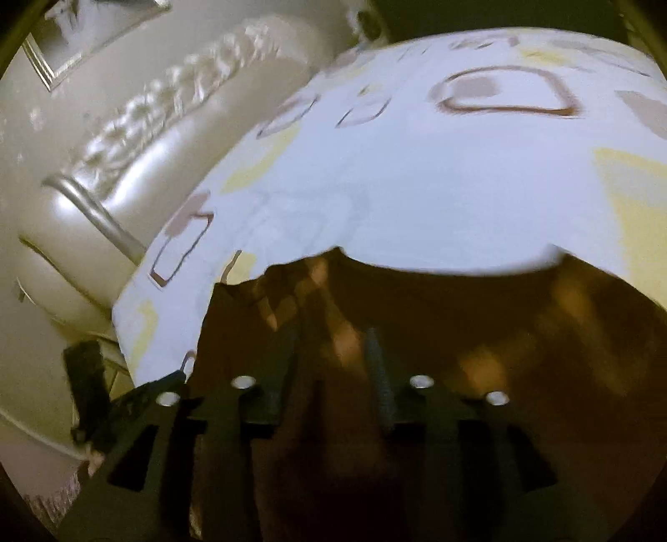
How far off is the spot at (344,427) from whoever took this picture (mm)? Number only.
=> 139
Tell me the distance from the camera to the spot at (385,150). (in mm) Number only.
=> 335
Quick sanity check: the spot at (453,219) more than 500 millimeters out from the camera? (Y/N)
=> N
